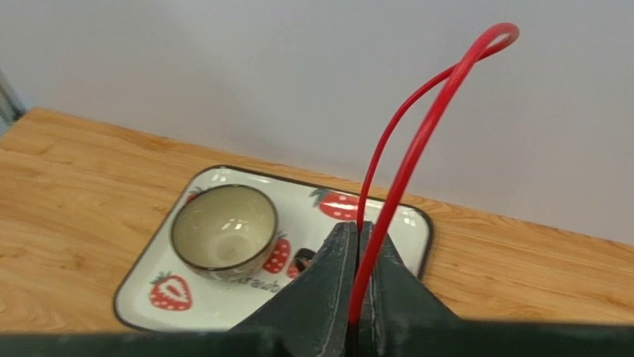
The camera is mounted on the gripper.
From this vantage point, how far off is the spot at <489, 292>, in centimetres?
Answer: 63.9
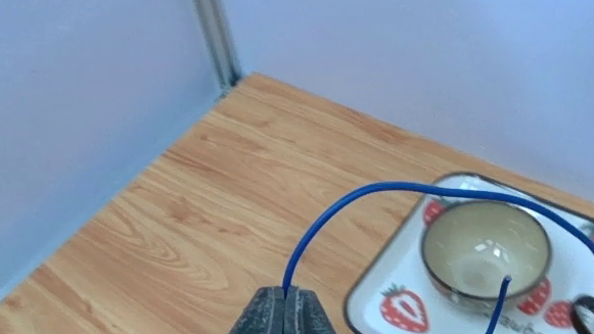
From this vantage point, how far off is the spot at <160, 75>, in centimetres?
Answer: 97.6
